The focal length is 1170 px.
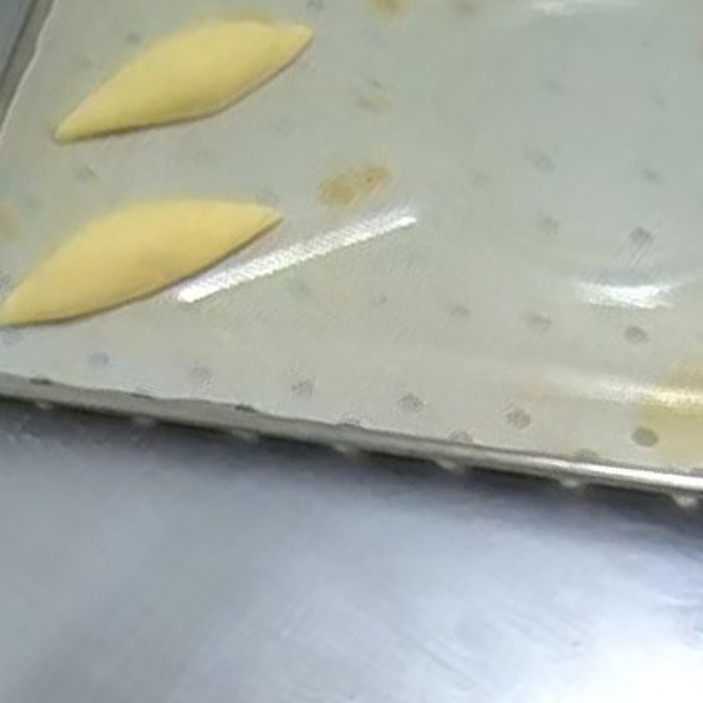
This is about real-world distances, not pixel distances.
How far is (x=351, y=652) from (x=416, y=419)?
10.2 cm

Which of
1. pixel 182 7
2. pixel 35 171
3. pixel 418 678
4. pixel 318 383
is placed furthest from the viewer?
pixel 182 7

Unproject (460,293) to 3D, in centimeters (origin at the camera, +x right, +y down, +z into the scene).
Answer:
(4.8, -2.6, 53.1)

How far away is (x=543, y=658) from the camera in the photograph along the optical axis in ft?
1.449

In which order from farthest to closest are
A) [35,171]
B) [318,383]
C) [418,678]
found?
[35,171] → [318,383] → [418,678]

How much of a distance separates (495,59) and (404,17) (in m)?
0.052

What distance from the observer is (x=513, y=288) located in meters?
0.530

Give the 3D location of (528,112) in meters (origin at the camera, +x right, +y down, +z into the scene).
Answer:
(0.085, -0.115, 0.587)

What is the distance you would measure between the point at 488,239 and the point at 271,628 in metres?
0.210

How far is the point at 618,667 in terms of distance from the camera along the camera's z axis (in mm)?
444

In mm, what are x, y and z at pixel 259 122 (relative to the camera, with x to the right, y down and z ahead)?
(-46, -112, 580)

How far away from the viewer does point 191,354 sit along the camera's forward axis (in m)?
0.501

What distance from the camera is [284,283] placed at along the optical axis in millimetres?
527

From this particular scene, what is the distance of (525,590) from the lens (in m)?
0.455

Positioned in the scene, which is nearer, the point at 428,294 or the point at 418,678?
the point at 418,678

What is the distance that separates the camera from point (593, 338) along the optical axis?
51.6 centimetres

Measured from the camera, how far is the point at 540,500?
0.477 metres

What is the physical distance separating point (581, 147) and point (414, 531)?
21.6cm

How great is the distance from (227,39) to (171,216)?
0.353ft

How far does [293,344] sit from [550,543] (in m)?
0.136

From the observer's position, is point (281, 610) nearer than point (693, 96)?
Yes

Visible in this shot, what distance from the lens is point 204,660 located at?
17.09 inches

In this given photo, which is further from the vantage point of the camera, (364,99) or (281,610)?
(364,99)
